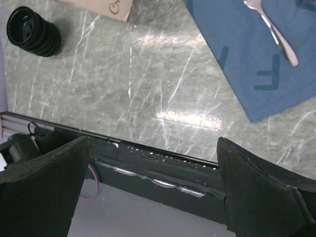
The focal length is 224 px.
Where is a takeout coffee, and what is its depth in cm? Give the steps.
Location: (33, 32)
Opposite edges: (23, 49), (44, 19)
Span in the image = sqrt((44 - 23)^2 + (49 - 19)^2) = 37 px
Actual span ≈ 8.5 cm
Depth = focal length * actual span / span in the image = 224 * 8.5 / 37 = 51.5 cm
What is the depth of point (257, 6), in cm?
35.0
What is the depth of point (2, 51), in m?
0.711
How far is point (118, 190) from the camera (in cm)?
56.3
